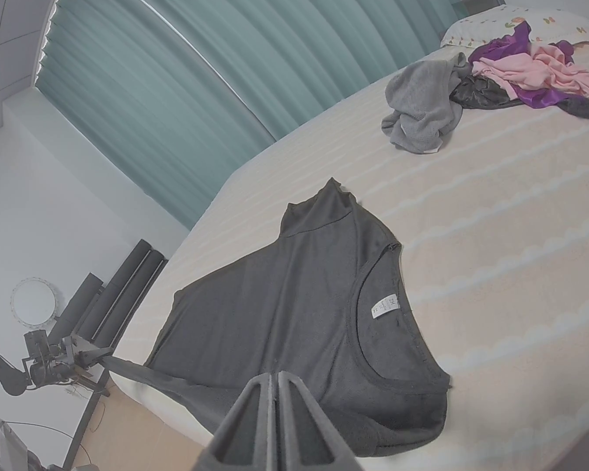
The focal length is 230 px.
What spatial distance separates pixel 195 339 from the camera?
401 mm

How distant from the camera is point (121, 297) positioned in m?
1.712

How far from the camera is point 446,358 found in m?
0.162

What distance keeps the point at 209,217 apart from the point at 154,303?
1.765 feet

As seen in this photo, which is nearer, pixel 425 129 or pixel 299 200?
pixel 425 129

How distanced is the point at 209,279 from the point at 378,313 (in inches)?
17.87

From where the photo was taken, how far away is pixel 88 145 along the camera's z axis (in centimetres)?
182.1

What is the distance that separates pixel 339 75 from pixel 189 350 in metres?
1.678

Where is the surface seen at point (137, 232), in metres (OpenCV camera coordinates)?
(-1.693, -0.069, 2.121)

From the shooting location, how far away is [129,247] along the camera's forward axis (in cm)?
200.8

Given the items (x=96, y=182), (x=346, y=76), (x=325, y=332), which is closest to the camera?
(x=325, y=332)

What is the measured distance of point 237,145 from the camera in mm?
1840

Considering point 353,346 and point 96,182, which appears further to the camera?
point 96,182

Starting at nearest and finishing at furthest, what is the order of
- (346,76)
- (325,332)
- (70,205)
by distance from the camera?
(325,332) < (346,76) < (70,205)

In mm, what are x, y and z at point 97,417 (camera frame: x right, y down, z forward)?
(-1844, 1686, 1227)

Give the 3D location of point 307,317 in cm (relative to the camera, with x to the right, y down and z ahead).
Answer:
(1.8, 10.7, 28.5)

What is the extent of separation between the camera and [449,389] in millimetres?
142

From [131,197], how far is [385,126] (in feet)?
8.490

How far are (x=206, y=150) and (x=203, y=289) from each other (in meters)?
1.757

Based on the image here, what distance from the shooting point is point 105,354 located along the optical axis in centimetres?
36.6

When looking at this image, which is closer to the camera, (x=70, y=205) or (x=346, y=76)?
(x=346, y=76)

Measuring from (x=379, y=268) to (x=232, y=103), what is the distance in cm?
178.2

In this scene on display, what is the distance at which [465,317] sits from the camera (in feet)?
0.578
